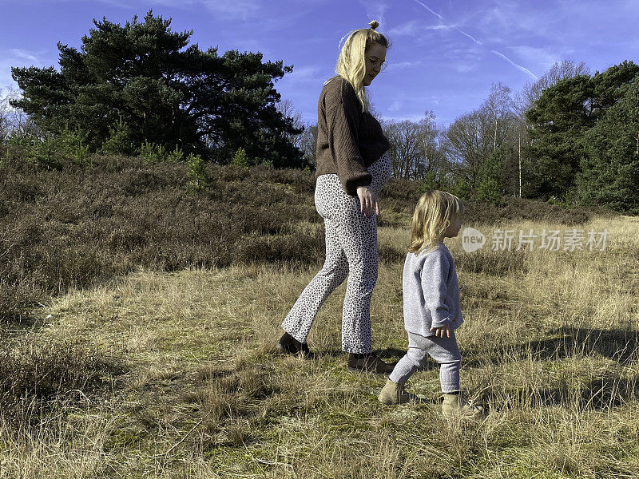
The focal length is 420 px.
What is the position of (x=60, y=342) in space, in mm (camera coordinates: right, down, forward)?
(-1927, 763, 3088)

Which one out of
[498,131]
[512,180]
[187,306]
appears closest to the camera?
[187,306]

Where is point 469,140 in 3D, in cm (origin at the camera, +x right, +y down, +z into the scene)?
(1405, -933, 3897)

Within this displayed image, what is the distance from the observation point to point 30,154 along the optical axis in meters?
9.99

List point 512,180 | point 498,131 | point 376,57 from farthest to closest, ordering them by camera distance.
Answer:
point 498,131, point 512,180, point 376,57

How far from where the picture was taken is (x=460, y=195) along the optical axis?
16094 millimetres

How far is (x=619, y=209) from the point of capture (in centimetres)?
2136

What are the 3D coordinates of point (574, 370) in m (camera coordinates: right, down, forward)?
(1.66, 0.85, 2.70)

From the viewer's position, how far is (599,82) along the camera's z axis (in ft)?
90.4

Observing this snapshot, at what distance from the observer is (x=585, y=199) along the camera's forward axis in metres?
22.6

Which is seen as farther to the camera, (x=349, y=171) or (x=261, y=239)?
(x=261, y=239)

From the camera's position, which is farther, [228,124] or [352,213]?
[228,124]

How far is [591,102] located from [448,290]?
33599mm

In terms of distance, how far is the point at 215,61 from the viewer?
2159 cm

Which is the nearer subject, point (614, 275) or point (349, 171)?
point (349, 171)

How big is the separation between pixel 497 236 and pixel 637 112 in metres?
17.7

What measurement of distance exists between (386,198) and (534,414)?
1255 centimetres

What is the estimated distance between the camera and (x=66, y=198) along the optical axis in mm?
7977

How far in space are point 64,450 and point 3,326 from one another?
7.50 ft

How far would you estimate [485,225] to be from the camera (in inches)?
484

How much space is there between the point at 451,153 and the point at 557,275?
1444 inches

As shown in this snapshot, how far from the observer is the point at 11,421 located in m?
1.90

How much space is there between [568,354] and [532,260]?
14.1 ft
